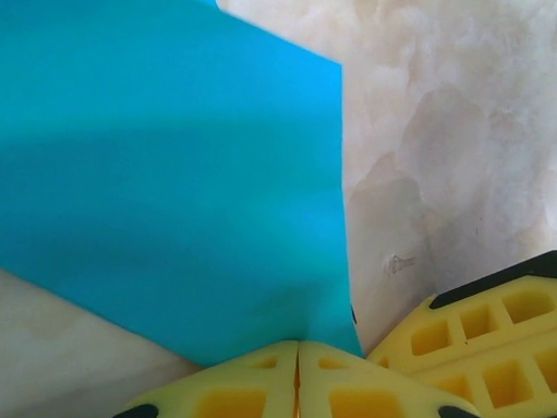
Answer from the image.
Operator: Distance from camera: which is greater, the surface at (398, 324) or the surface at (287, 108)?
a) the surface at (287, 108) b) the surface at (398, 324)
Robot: b
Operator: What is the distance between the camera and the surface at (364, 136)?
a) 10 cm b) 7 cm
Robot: a
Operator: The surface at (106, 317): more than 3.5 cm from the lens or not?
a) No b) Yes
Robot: b
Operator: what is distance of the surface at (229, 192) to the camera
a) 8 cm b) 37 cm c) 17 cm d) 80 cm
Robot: a
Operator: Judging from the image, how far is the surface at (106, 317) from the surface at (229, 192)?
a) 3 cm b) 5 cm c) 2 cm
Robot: a
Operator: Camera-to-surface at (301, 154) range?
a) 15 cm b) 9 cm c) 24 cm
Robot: b
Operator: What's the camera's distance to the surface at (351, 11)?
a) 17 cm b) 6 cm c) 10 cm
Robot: c
